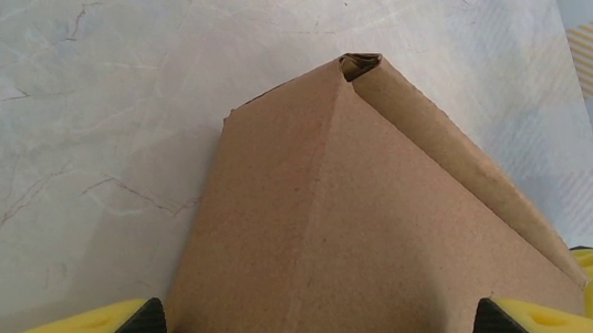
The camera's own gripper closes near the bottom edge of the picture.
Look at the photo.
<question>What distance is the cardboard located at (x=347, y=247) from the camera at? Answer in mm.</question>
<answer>approx. 85 millimeters</answer>
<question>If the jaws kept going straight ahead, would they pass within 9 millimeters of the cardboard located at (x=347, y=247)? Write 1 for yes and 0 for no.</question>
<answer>0</answer>
